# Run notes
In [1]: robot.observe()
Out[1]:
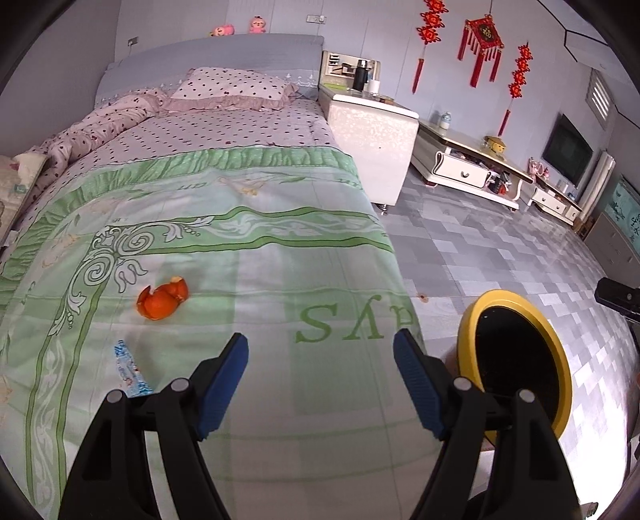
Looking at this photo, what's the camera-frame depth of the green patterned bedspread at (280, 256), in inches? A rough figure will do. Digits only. 13
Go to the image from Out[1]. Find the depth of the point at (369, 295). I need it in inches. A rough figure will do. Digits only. 12
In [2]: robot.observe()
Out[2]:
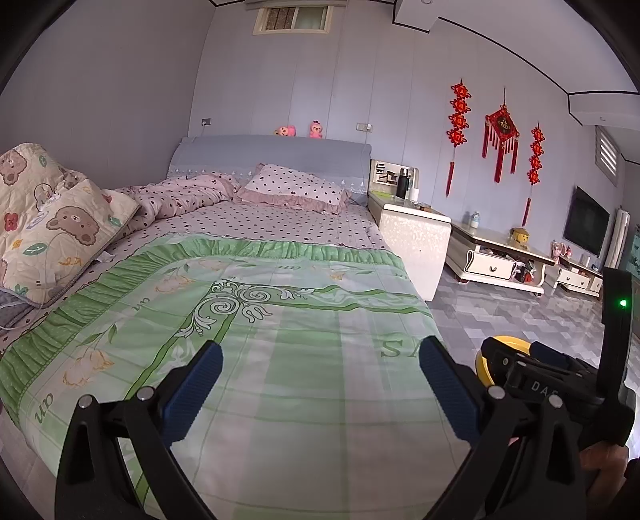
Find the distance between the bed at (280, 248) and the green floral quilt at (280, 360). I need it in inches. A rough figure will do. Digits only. 22
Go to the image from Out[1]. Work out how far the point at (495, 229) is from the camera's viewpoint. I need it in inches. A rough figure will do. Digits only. 62
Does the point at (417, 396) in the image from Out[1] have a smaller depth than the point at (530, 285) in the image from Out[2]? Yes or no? Yes.
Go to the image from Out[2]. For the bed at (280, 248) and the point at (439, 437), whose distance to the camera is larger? bed at (280, 248)
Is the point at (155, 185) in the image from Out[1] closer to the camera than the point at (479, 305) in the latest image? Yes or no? Yes.
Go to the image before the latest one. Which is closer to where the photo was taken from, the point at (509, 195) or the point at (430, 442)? point at (430, 442)
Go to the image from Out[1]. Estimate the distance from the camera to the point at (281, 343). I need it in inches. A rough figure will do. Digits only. 10
